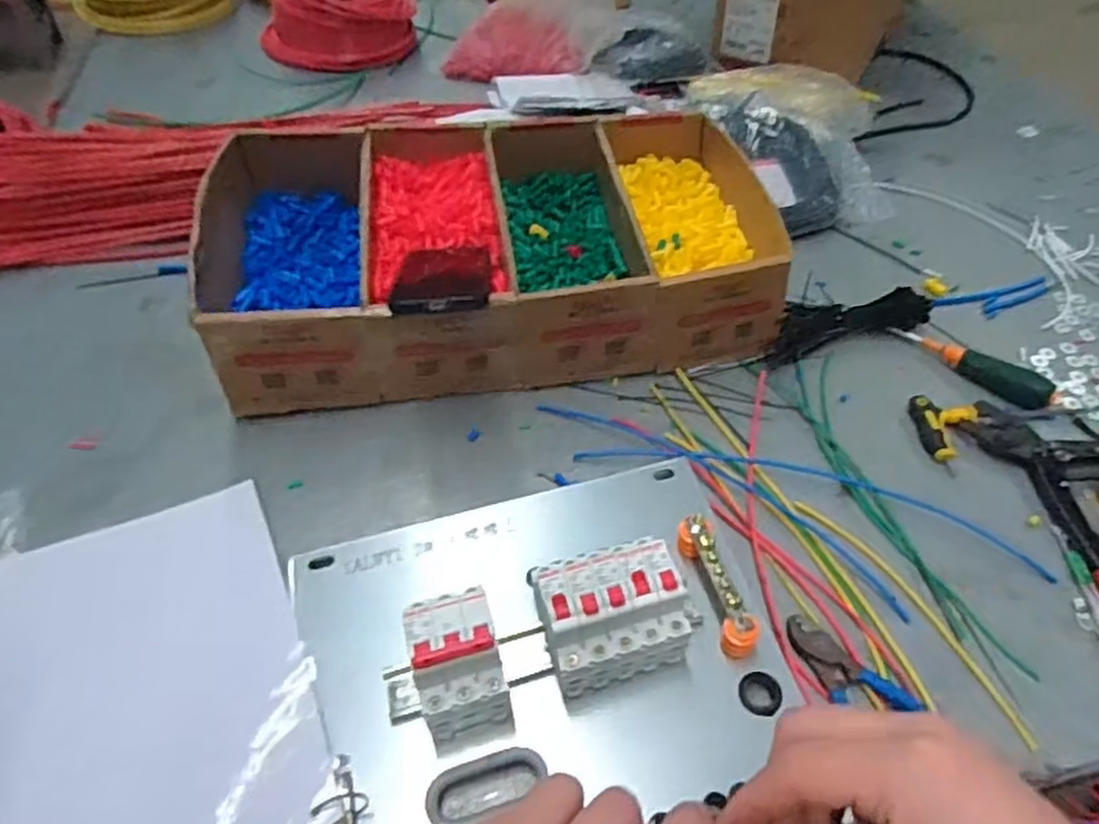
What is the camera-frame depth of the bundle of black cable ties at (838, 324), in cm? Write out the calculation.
Opposite edges: (769, 346), (933, 302)
True size across the line of sight ≈ 17.8 cm
Apparent size = √((933 − 769)² + (346 − 302)²) = 170 px
Focal length ≈ 750 px
Depth = focal length × true size / apparent size = 750 × 17.8 / 170 = 78.5 cm
